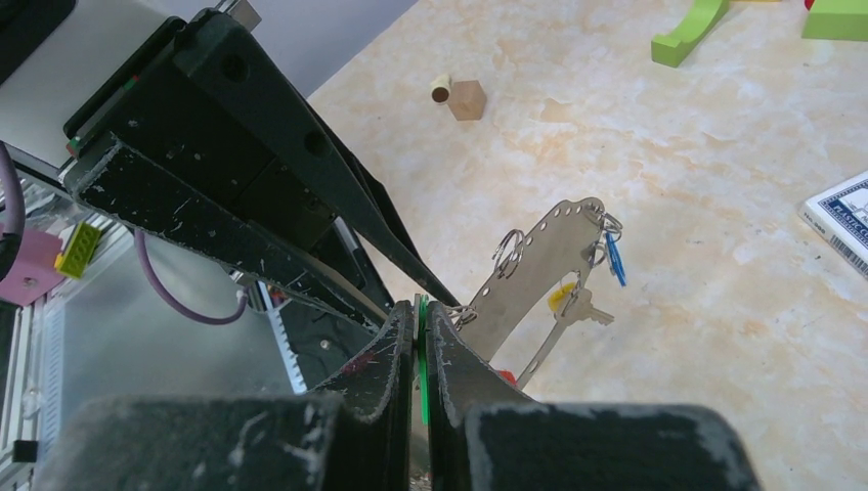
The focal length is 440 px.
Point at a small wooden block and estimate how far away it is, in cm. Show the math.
Location: (465, 102)
Endpoints: (447, 100), (486, 100)
Apparent size = 486 - 447 = 39 px
Physical size ≈ 4.3 cm
Distance = focal length × physical size / apparent size = 440 × 4.3 / 39 = 48.5 cm
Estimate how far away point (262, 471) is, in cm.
3.0
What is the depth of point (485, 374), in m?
0.09
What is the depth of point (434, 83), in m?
0.51
